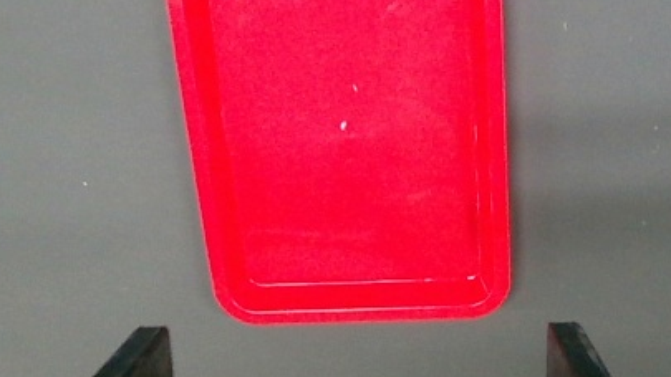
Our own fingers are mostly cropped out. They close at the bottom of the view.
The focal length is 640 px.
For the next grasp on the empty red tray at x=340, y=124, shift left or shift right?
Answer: For the empty red tray at x=340, y=124, it's left.
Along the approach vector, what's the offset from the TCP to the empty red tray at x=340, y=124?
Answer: 39.5 cm from the fingertips.
